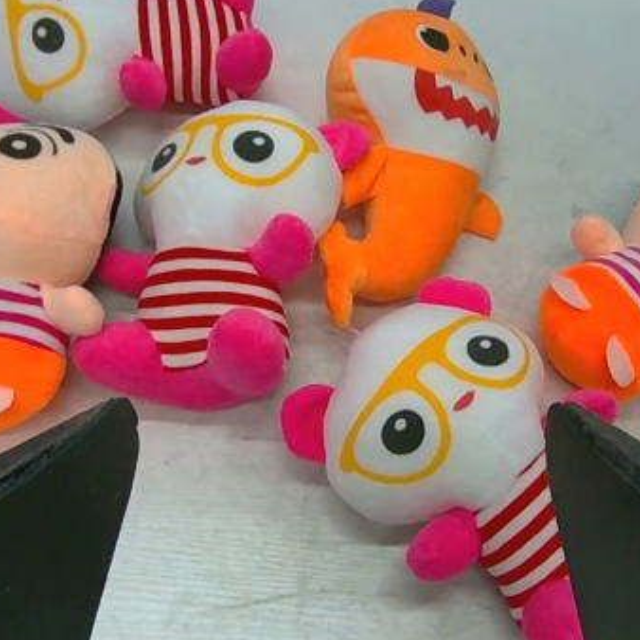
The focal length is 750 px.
### To line up the gripper with the peach-headed striped doll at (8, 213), which way, right or left, should the peach-headed striped doll be moved in the camera's view?
A. right
B. left
A

### From the camera's view, to sweep the peach-headed striped doll away from the gripper, do you sweep to the right?
A. yes
B. no
B

